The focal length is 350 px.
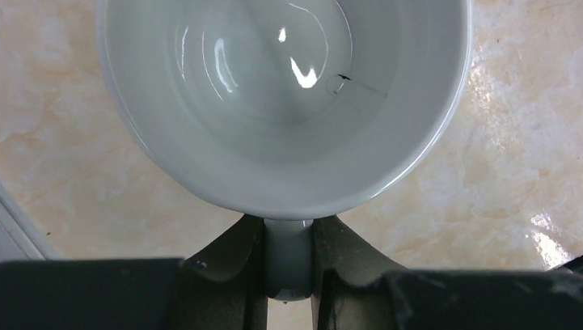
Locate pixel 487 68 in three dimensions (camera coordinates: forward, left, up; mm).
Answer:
(210, -120, 59)

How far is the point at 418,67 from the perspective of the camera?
3.63 inches

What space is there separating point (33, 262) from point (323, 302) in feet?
0.171

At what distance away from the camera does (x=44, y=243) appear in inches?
9.09

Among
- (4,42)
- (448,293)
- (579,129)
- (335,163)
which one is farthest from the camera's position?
(579,129)

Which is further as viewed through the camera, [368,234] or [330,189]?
[368,234]

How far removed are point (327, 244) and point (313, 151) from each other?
0.030 metres

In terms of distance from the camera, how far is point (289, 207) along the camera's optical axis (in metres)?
0.090

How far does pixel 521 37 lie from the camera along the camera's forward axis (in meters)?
0.207

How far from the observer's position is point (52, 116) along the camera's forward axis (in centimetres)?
21.1

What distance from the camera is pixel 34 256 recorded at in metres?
0.235

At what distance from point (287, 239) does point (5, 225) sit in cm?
22.8

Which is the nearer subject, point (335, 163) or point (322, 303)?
point (322, 303)

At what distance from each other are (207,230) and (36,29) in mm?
157

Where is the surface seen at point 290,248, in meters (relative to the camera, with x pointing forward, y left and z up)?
(0.101, 0.000, -0.024)

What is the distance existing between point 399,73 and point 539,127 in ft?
0.574

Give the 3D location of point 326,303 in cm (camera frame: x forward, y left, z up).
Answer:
(6.7, -0.7, -2.6)

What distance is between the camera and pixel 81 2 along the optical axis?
196 mm

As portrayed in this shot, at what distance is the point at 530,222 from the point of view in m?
0.235

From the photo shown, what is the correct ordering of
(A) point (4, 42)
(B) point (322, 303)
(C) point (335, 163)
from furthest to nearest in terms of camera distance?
(A) point (4, 42), (C) point (335, 163), (B) point (322, 303)

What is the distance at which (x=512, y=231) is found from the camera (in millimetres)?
236

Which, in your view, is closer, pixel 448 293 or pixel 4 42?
pixel 448 293

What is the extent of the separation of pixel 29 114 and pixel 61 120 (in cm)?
2.0
